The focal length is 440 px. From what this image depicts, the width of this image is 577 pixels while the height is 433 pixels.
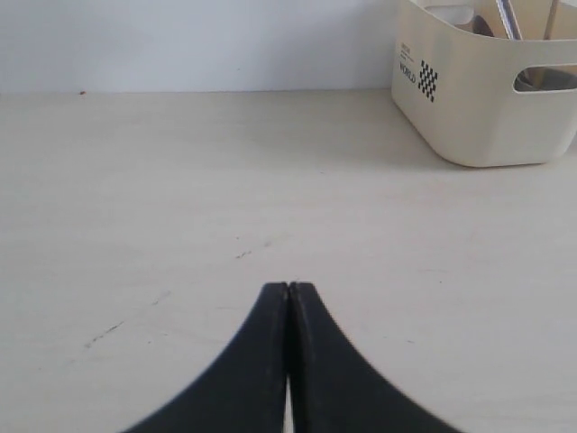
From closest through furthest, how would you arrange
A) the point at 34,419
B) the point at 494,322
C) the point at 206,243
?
1. the point at 34,419
2. the point at 494,322
3. the point at 206,243

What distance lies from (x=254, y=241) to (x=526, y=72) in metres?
0.332

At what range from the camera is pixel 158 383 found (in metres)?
0.284

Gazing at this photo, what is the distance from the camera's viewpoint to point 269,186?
0.463 meters

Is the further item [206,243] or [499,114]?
[499,114]

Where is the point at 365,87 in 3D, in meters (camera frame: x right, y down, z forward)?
(0.119, -0.164, 0.672)

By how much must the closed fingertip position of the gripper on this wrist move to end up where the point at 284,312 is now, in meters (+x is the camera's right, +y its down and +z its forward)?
(-0.002, -0.007, -0.022)

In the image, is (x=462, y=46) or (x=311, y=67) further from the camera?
(x=311, y=67)

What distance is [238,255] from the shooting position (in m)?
0.378

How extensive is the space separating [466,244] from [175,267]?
251 mm

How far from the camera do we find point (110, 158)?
0.506 meters

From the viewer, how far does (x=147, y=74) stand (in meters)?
0.640

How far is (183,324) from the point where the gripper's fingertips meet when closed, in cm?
22.3

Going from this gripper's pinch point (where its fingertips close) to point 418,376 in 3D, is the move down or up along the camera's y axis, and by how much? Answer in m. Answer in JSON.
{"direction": "down", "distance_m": 0.084}

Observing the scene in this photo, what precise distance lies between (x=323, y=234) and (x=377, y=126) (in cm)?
22.9

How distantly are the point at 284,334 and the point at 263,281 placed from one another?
0.266 meters

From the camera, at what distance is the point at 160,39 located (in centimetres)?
61.1

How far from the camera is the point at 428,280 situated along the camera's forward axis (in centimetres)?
35.6

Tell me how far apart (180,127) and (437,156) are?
31.7 centimetres

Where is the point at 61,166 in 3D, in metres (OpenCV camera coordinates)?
(-0.247, -0.033, 0.491)

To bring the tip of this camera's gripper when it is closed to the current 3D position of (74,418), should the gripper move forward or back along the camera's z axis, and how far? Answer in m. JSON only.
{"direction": "forward", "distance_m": 0.147}

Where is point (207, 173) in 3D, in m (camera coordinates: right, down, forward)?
(-0.086, -0.025, 0.482)

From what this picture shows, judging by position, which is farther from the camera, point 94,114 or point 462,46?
point 94,114

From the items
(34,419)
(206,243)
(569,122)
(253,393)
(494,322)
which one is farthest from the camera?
(569,122)

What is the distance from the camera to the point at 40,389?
0.281 meters

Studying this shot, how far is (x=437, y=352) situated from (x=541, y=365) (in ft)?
0.218

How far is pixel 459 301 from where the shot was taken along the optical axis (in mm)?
339
